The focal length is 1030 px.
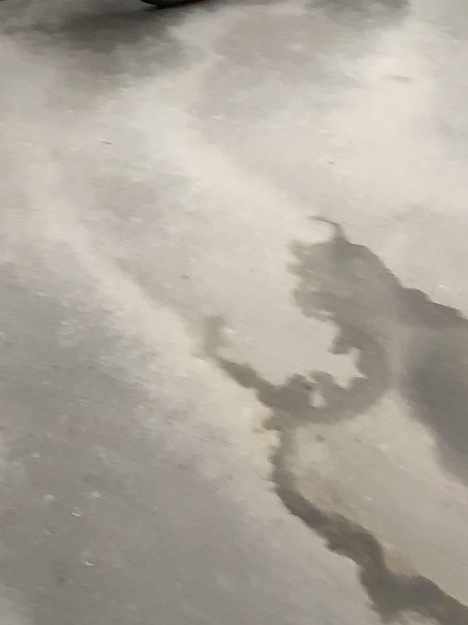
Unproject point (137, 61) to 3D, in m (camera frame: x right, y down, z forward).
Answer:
(-0.27, -0.71, 2.85)

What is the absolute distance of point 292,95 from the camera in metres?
2.69

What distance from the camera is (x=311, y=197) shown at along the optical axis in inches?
92.1

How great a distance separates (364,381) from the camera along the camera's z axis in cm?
190

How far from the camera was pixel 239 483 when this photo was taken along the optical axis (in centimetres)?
172

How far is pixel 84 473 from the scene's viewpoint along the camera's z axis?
1.74 metres

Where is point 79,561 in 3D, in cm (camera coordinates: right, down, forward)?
(-24, 38, 161)

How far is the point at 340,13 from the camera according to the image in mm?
3062

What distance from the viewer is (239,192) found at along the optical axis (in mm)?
2357

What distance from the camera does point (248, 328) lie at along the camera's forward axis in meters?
2.00

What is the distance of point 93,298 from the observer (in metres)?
2.07

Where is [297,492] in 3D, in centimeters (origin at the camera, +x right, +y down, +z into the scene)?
(10, 29, 171)
